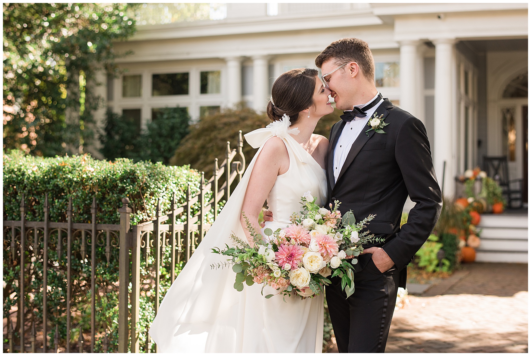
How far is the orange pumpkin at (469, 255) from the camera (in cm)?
914.1
